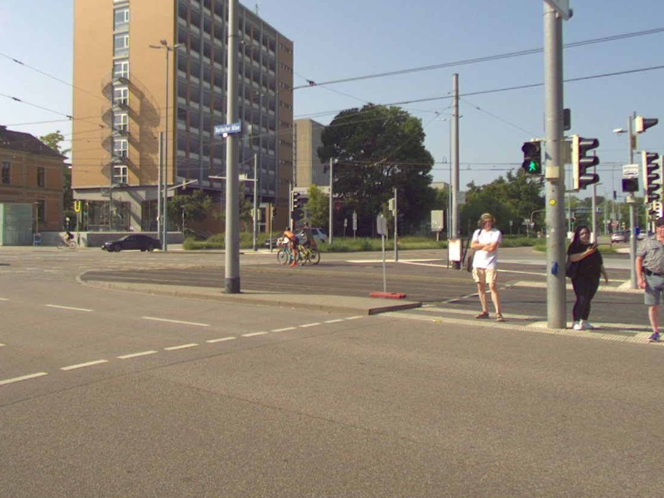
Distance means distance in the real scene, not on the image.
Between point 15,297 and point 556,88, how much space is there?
11845mm

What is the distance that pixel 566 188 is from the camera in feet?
33.4

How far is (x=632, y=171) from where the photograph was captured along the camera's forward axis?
703 inches

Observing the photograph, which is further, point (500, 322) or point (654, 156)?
point (654, 156)

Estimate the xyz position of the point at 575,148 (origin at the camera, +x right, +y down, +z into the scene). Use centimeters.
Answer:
(377, -155, 1012)

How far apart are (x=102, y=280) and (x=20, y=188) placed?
56.8 m

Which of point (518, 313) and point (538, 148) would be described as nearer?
point (538, 148)

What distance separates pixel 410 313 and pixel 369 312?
0.83m

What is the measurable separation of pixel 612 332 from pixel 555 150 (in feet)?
9.31

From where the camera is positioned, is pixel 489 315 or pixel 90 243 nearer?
pixel 489 315

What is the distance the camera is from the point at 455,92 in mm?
25142

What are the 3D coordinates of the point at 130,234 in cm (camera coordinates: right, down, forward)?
(-2431, -165, 6995)

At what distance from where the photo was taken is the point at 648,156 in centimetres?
1764

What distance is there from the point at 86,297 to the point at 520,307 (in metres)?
9.56

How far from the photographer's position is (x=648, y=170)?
57.9 ft

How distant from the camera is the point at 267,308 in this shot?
11832mm

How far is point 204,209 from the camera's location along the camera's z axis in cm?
7687

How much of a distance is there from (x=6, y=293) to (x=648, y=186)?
1705 centimetres

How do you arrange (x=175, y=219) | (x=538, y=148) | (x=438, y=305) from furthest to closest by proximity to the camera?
(x=175, y=219) → (x=438, y=305) → (x=538, y=148)

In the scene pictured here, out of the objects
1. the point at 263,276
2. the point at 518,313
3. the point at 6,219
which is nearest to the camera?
the point at 518,313

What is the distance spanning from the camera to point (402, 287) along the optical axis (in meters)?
18.0

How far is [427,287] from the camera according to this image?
18.5 meters

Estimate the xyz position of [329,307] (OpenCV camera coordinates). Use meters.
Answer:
(-0.07, 1.06, 11.57)
